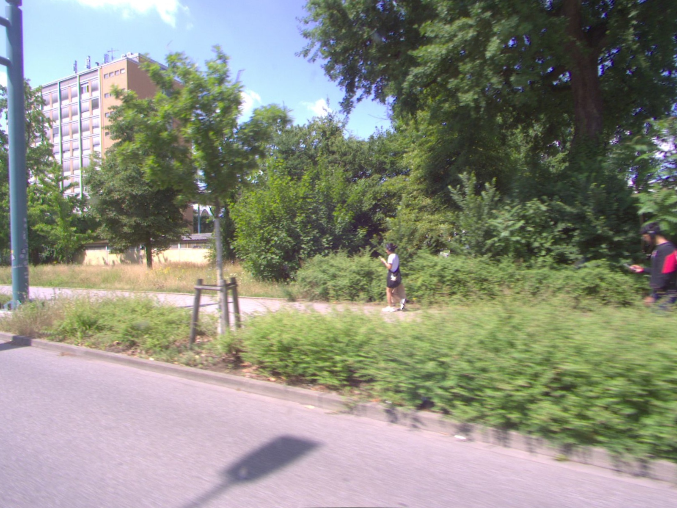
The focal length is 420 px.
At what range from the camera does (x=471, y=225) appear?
34.5 feet

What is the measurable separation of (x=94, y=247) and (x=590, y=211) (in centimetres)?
4831

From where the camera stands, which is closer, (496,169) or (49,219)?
(496,169)

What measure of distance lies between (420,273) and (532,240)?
2784mm

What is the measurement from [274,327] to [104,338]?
10.6 feet

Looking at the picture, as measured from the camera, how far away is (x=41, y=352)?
7.23m

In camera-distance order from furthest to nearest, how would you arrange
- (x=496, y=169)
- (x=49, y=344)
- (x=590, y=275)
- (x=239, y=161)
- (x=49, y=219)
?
(x=49, y=219), (x=496, y=169), (x=590, y=275), (x=49, y=344), (x=239, y=161)

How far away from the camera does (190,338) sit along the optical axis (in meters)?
7.54

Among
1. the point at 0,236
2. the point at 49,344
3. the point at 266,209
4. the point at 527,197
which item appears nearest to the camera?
the point at 49,344

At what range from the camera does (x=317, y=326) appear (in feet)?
17.4

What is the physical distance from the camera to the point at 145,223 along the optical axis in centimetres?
2553

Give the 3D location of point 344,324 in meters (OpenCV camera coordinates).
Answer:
(0.08, 0.81, 4.98)

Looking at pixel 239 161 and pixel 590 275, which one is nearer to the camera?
pixel 239 161

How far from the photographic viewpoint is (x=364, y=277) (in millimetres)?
11853

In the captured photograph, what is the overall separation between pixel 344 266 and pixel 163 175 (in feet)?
22.0

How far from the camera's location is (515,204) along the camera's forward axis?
10518mm

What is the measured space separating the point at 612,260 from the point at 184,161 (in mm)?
8690

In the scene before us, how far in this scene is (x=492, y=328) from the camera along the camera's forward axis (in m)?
4.24

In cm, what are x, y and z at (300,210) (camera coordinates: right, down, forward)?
(-161, -178, 1780)

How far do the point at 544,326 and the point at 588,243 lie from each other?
7.36 meters

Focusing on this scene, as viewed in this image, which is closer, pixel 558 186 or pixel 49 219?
pixel 558 186

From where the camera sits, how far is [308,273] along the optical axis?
1308 centimetres

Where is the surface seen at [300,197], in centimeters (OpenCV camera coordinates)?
(-156, -225, 1714)
